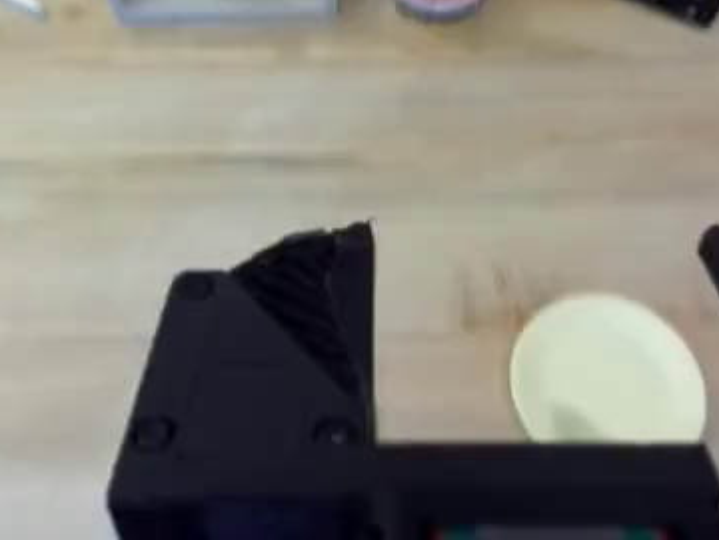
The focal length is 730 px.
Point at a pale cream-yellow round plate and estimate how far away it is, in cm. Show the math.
Position in the image: (608, 379)
Endpoints: (510, 369), (698, 369)
Apparent size = 698 - 510 = 188 px
Real size ≈ 11.3 cm
Depth = focal length × real size / apparent size = 730 × 11.3 / 188 = 43.9 cm
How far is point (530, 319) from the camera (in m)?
0.464
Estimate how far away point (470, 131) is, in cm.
54.0
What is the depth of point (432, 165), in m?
0.525
